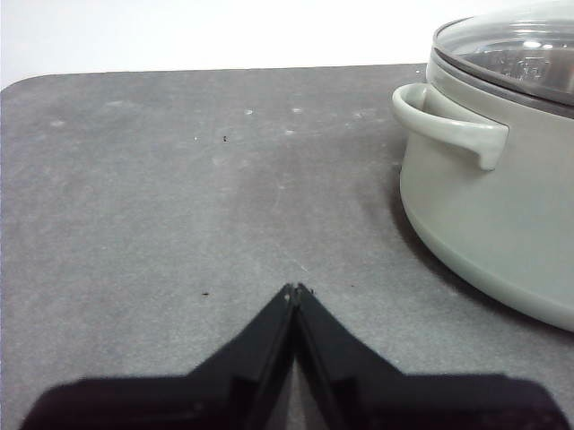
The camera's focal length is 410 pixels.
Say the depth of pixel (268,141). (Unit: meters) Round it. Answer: 0.47 m
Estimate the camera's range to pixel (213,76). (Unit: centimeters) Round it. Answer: 68 cm
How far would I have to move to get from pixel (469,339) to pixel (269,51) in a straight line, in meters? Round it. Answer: 0.60 m
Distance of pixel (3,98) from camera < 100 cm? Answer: Yep
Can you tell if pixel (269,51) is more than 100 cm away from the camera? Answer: Nope
